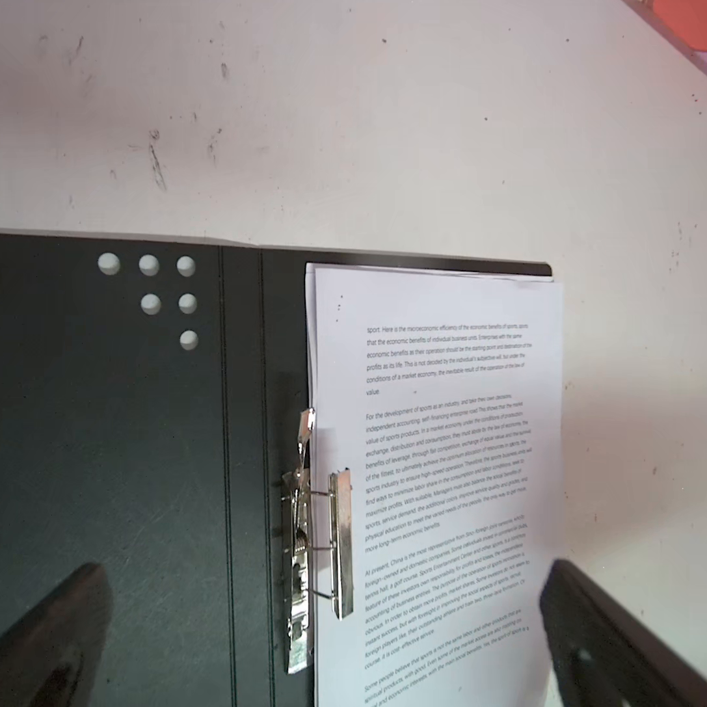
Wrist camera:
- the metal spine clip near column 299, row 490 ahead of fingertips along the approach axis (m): 0.10
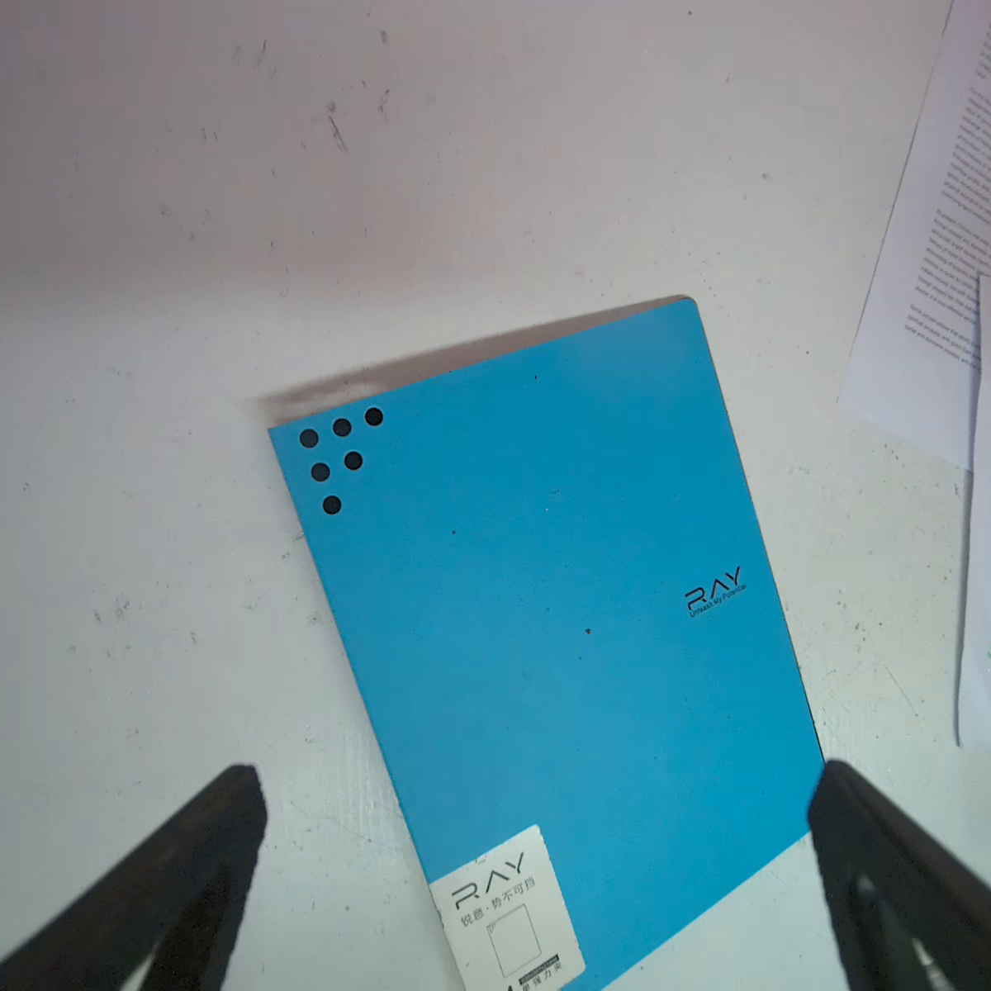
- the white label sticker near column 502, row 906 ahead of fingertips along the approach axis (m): 0.10
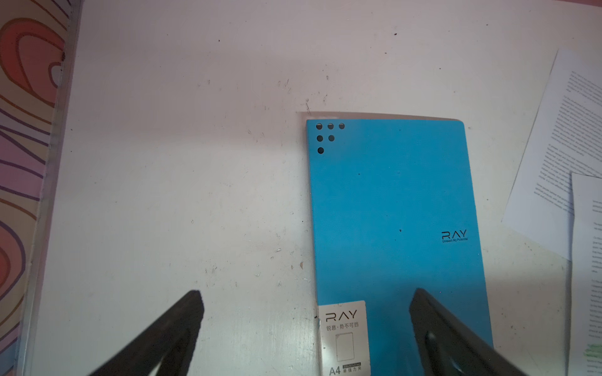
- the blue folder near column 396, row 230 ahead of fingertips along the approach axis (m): 0.15
